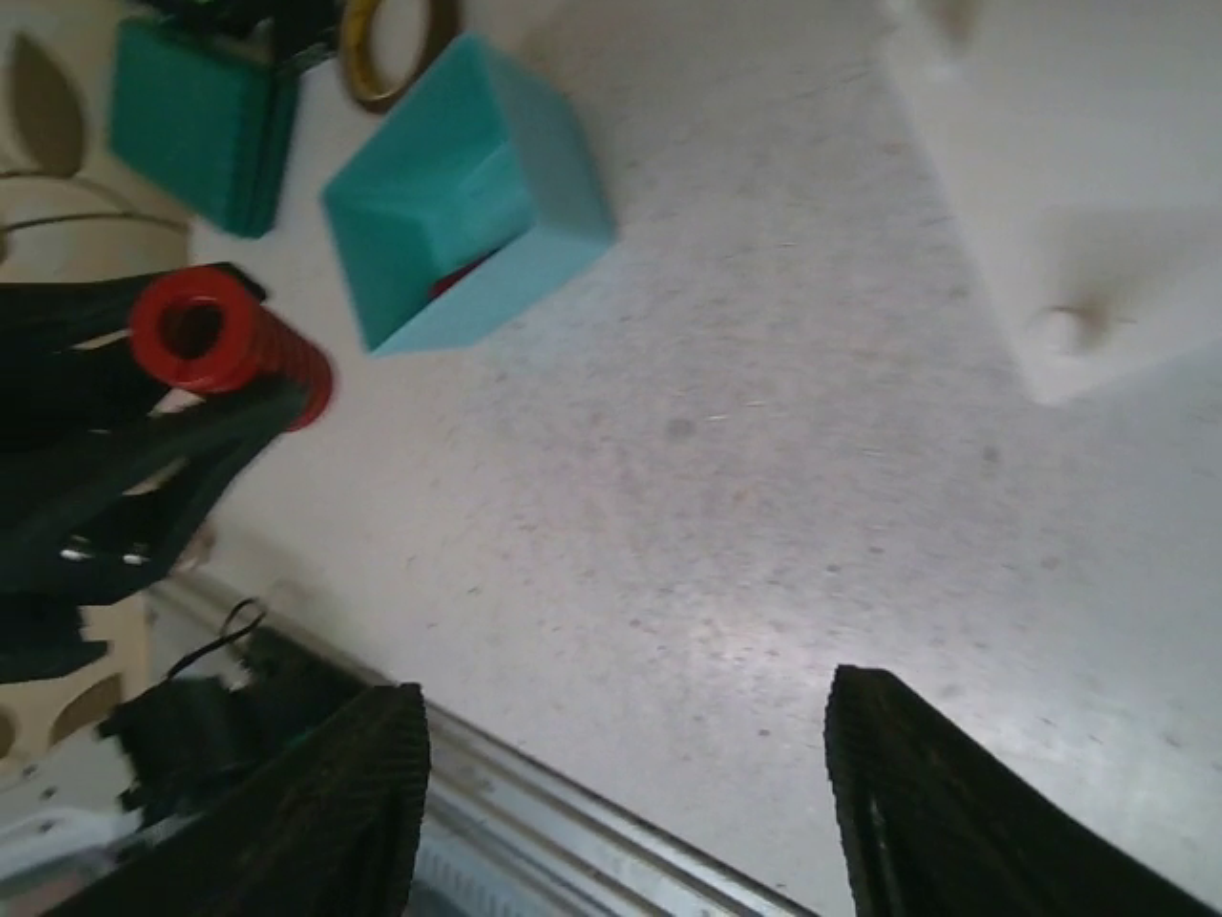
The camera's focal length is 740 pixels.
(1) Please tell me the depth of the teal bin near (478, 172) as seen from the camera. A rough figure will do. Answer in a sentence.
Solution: The teal bin near (478, 172) sits about 442 mm away.
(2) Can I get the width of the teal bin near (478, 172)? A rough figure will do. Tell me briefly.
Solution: Roughly 159 mm.
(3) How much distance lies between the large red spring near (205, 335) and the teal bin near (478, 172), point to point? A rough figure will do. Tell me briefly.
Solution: 294 mm or so.
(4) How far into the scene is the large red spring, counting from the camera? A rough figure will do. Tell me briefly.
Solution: Roughly 184 mm from the viewpoint.
